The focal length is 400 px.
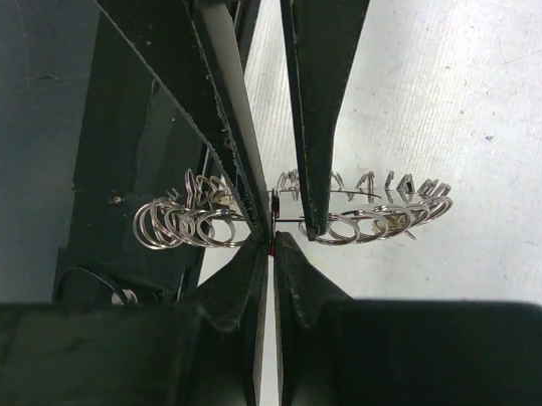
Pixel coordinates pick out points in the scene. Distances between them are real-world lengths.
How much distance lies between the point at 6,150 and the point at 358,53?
1.257ft

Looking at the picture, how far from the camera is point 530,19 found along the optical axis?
0.308 metres

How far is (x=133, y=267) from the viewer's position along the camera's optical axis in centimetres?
41.3

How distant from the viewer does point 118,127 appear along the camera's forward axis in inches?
15.64

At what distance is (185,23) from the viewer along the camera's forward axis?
0.076 meters

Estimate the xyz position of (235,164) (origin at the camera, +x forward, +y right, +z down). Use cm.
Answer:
(10.5, -0.9, -1.0)

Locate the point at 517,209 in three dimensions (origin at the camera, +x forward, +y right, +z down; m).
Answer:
(0.328, 0.208, 0.005)

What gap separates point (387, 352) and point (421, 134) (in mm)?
337

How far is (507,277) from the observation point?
33.7 cm

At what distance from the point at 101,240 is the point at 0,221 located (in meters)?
0.129

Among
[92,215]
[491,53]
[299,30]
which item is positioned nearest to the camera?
[299,30]

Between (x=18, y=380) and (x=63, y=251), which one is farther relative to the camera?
(x=63, y=251)

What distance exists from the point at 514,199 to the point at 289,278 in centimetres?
30.6

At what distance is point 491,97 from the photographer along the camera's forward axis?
322 mm

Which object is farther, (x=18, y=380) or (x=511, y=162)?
(x=511, y=162)

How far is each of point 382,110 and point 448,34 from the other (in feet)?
0.267

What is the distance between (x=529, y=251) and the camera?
33.0 cm

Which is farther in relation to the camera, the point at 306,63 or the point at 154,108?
the point at 154,108

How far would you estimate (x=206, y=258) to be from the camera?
1.300 feet

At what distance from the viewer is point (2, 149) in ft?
1.417

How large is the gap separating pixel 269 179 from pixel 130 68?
17.7cm

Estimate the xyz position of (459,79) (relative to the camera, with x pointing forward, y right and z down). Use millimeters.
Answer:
(325, 158, -104)

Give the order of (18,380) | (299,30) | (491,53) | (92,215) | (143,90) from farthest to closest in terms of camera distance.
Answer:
1. (92,215)
2. (143,90)
3. (491,53)
4. (299,30)
5. (18,380)
